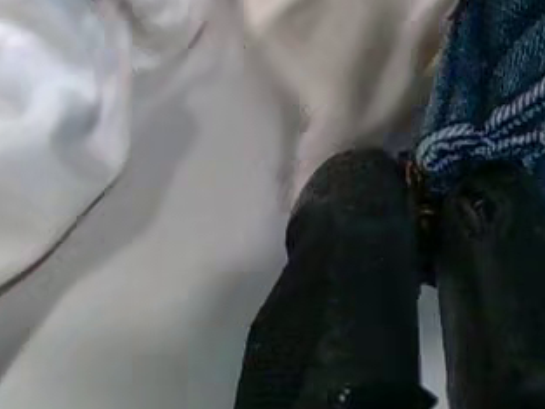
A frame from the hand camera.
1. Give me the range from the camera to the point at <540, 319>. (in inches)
About 2.4 in
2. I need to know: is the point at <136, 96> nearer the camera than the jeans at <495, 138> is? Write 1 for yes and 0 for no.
0
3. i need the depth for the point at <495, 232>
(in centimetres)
About 7.3 cm
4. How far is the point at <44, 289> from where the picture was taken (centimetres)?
About 19.7 cm
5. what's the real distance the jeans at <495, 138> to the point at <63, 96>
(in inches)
About 5.3 in
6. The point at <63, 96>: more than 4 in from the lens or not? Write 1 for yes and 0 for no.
1
